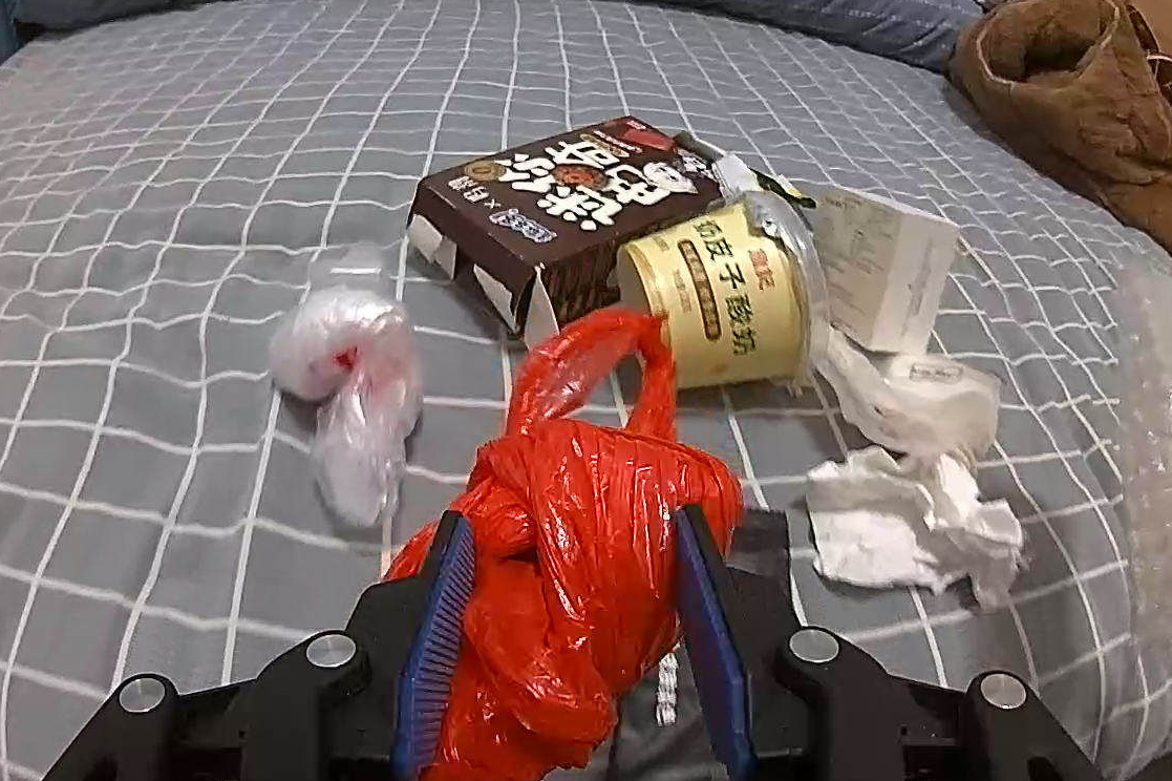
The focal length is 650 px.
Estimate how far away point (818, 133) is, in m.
0.53
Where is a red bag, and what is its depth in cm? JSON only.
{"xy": [576, 591], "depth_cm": 10.5}
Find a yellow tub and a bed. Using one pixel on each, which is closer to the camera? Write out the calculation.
Yellow tub: at (723, 302), depth ≈ 24.0 cm
Bed: at (104, 234), depth ≈ 31.4 cm
Comparison: 24.0 < 31.4
Closer to the camera: yellow tub
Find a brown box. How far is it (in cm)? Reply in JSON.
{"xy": [566, 203], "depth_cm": 28.9}
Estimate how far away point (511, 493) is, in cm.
12.1
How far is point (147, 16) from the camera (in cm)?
66.3
